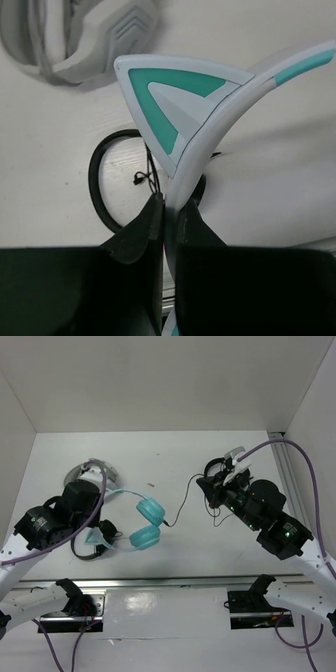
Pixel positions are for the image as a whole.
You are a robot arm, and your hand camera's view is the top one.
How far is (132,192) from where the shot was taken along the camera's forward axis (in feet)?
1.313

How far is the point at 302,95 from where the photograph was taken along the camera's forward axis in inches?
14.26

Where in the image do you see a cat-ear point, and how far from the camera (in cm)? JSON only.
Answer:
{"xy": [167, 105], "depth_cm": 11.2}

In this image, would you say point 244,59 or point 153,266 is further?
point 244,59

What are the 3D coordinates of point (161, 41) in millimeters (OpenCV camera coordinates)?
(-9, -179, 391)

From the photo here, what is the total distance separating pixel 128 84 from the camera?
0.361 ft

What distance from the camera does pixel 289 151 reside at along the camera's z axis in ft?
1.202

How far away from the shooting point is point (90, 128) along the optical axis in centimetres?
40.9

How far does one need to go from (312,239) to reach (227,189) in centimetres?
13.6

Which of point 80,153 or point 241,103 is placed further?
point 80,153

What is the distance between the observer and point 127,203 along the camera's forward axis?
40.2cm

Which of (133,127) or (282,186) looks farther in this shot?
(133,127)

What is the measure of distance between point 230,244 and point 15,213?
32.6cm

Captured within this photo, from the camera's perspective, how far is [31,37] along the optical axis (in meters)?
0.387

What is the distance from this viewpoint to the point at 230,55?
1.235 ft

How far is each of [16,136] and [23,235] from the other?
151mm

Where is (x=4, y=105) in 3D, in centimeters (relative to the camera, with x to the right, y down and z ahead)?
(-24.7, -9.5, 42.9)

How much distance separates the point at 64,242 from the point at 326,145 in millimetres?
400
